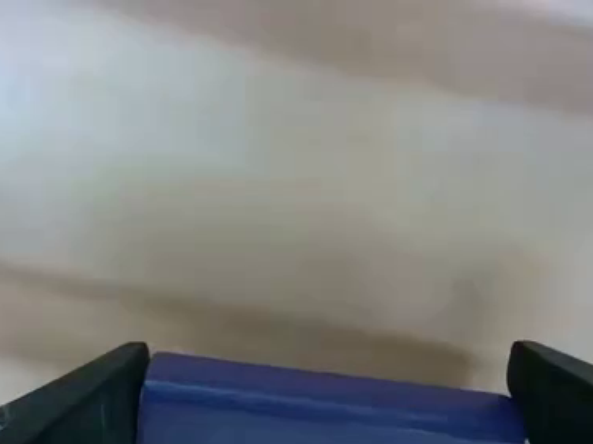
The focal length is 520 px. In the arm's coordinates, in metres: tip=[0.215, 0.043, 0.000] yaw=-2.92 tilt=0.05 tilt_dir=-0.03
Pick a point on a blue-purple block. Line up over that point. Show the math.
Blue-purple block: at (328, 433)
Spot straight below the gripper: (343, 369)
Error right in the image ≈ -0.003 m
Error up in the image ≈ -0.006 m
Image right, in the arm's axes = (cos(yaw), sin(yaw)) = (cos(-2.92), sin(-2.92)) = (-0.976, -0.220)
Image up, in the arm's axes = (-sin(yaw), cos(yaw)) = (0.220, -0.976)
Move = error right × image right + error up × image up = -0.003 × (-0.976, -0.220) + (-0.006) × (0.220, -0.976) = (0.002, 0.007) m
Target = tip + move = (0.215, 0.043) + (0.002, 0.007) = (0.217, 0.050) m
Distance to move = √(0.002² + 0.007²) = 0.007 m
Lined up already (within 0.02 m)? 0.007 < 0.02, so yes
